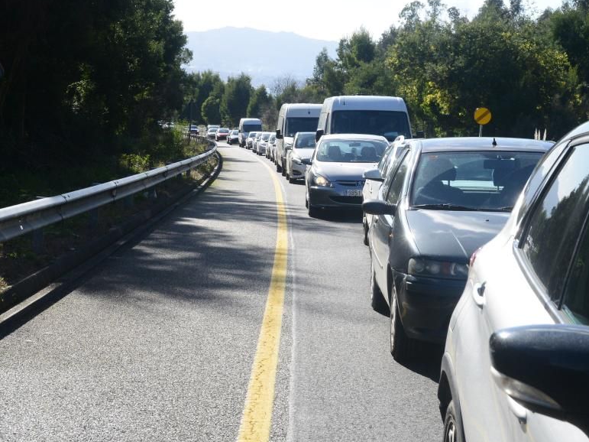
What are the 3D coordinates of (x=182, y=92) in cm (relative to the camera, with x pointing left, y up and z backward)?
(626, 714, -5065)

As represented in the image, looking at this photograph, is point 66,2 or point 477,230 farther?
point 66,2

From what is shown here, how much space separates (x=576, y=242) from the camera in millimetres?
2595

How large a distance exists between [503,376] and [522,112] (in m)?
61.4

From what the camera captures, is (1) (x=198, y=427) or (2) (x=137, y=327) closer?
(1) (x=198, y=427)

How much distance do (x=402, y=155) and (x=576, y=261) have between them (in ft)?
21.6

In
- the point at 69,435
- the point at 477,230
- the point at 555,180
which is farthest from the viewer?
the point at 477,230

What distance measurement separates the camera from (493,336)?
73.9 inches

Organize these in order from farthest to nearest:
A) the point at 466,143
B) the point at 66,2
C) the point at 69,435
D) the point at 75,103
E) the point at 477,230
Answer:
the point at 75,103 → the point at 66,2 → the point at 466,143 → the point at 477,230 → the point at 69,435

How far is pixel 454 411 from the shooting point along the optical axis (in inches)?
131

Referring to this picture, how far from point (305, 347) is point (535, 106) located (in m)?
57.3

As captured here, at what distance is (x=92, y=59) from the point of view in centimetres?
2163

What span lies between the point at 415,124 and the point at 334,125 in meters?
57.9

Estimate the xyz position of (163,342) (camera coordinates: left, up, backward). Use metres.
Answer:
(0.98, -0.90, -6.78)

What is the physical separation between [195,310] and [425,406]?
3.05 meters

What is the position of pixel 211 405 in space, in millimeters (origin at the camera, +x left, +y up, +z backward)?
(482, -1067, -5271)

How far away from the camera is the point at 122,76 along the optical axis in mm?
24206

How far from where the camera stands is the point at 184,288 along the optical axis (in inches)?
355

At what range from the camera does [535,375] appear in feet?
5.71

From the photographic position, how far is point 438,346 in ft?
21.9

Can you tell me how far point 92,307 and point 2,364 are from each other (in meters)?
2.03

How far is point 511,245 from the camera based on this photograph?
3.54m
